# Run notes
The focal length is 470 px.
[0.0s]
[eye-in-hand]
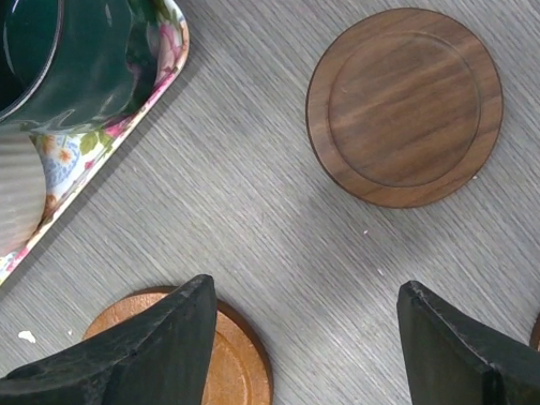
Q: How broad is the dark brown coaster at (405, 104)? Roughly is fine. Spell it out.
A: eighty-nine millimetres
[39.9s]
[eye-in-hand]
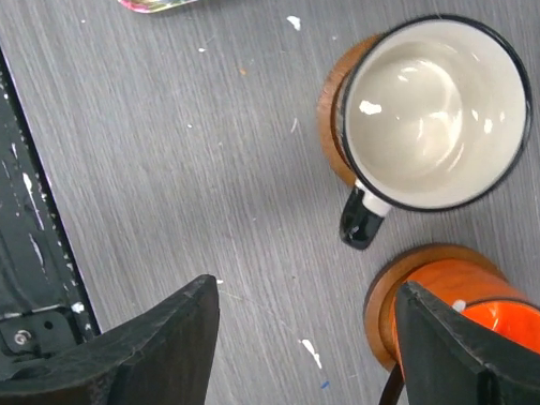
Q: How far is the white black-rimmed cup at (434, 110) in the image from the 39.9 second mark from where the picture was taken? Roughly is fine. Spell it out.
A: two hundred eighty-five millimetres
